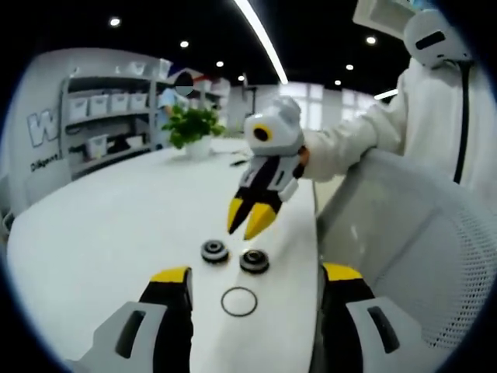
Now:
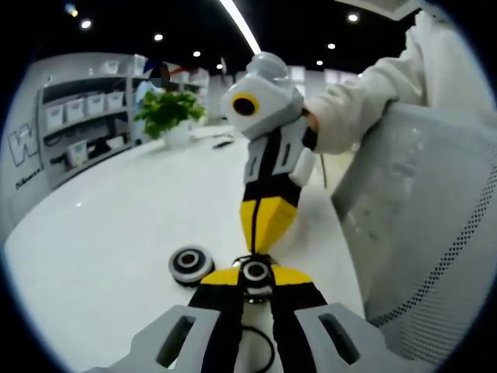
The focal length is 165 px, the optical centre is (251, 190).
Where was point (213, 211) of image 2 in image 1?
hidden
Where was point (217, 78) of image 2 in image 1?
[238, 90]
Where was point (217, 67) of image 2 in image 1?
[238, 78]
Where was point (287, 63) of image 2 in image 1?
[307, 80]
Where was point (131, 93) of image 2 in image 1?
[154, 96]
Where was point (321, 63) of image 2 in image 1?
[339, 83]
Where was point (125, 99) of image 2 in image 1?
[148, 101]
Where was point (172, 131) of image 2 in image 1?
[195, 144]
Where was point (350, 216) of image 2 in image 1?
[328, 233]
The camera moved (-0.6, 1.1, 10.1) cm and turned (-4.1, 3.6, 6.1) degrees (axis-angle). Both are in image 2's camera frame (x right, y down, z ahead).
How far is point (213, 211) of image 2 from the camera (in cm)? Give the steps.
Match in image 1: hidden, so can't triangulate
Estimated depth ≈ 23.5 cm
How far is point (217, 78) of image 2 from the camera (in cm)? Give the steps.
Match in image 1: (238, 90)
Lens distortion: too large to triangulate
Estimated depth ≈ 377.4 cm
